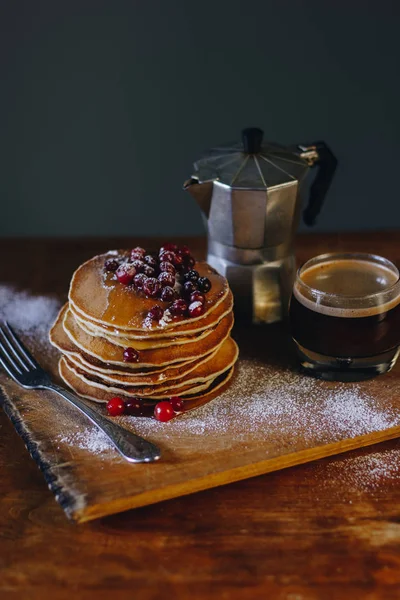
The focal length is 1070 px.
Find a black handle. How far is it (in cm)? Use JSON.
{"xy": [321, 178], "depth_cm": 88.1}
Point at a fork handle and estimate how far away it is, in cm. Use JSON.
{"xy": [112, 430], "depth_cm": 72.6}
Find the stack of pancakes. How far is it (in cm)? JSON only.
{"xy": [154, 343], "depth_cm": 75.5}
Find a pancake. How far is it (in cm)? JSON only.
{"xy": [169, 386], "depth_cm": 76.5}
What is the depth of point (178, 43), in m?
1.139
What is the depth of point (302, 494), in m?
0.693
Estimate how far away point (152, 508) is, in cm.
68.6
